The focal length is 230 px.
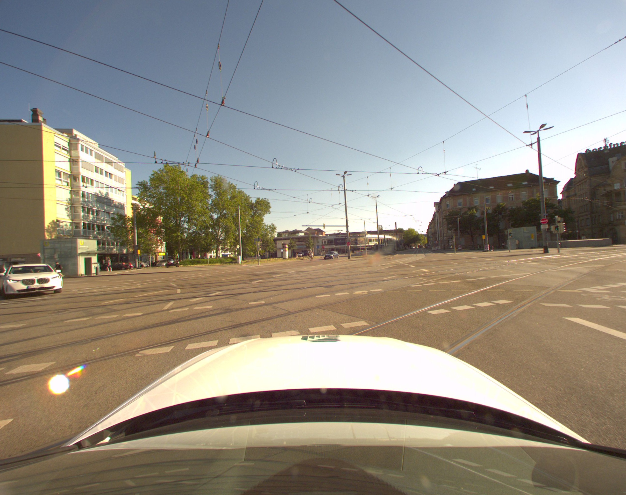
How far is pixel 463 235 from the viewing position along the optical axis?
65766 millimetres

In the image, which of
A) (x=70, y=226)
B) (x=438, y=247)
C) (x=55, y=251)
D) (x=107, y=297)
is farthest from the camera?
(x=438, y=247)

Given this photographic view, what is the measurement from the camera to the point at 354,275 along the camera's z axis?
13920 millimetres

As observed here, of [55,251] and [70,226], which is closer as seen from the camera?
[55,251]

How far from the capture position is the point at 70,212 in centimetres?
3978

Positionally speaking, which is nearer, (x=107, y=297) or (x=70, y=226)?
(x=107, y=297)

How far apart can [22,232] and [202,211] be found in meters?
24.6

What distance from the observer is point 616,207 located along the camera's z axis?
5362 cm

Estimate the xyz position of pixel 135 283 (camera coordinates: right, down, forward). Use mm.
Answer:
(-12788, 2590, 16468)

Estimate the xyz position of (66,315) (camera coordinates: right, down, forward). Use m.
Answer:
(-7.59, 2.07, 7.09)

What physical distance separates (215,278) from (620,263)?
2486cm

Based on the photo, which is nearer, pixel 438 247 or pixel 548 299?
pixel 548 299

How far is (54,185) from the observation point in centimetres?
3715

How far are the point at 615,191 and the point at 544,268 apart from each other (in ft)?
233

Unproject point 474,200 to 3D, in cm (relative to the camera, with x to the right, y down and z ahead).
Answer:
(4366, -1248, 6489)

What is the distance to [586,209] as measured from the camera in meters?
69.4

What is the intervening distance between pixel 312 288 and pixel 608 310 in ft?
26.2

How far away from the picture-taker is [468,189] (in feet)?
218

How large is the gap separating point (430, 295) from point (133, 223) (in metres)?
53.6

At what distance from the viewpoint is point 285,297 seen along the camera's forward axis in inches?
315

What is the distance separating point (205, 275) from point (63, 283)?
8.16m

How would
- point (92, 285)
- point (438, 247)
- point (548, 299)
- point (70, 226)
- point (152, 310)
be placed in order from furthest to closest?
point (438, 247) → point (70, 226) → point (92, 285) → point (152, 310) → point (548, 299)

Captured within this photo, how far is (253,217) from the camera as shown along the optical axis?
2459 inches
